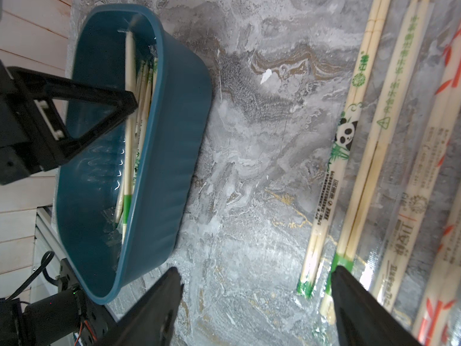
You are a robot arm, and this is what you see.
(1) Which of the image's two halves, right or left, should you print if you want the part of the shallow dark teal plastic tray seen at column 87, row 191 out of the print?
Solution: right
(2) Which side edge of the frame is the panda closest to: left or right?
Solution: right
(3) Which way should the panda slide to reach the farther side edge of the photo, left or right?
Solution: left
